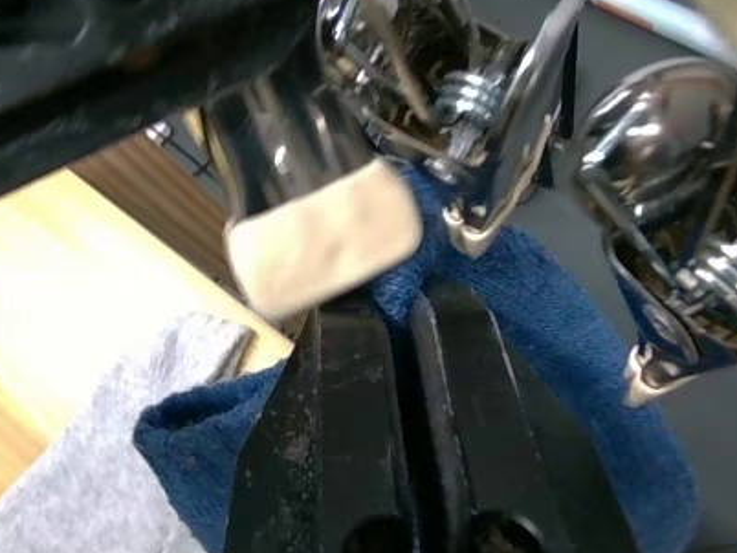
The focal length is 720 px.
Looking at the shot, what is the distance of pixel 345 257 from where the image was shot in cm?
8.3

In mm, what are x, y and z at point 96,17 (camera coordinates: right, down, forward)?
(-24, -23, 61)

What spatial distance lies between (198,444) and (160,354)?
231mm

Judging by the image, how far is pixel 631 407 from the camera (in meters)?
0.113

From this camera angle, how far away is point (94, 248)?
1.176 feet

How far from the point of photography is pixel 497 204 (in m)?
0.090

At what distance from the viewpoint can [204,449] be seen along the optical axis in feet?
0.333

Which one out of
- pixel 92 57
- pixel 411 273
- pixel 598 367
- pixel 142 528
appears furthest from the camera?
pixel 142 528

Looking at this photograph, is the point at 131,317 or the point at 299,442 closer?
the point at 299,442

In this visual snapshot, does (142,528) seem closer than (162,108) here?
No

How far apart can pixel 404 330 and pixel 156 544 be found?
256 millimetres

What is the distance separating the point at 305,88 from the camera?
7.6cm

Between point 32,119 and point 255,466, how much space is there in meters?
0.038

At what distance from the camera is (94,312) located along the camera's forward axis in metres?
0.345

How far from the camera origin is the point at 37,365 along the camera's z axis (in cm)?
34.5

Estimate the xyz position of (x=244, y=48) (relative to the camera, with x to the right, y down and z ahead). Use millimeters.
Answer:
(-12, -22, 69)

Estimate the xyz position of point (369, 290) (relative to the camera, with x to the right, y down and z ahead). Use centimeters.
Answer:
(0.0, 0.2, 8.6)

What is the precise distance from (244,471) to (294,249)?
0.086 ft

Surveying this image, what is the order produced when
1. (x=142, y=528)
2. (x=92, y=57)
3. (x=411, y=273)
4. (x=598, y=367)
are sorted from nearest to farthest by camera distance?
1. (x=92, y=57)
2. (x=411, y=273)
3. (x=598, y=367)
4. (x=142, y=528)

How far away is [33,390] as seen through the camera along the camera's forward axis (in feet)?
1.117

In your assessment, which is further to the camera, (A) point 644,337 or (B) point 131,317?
(B) point 131,317

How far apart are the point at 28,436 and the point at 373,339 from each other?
12.17 inches
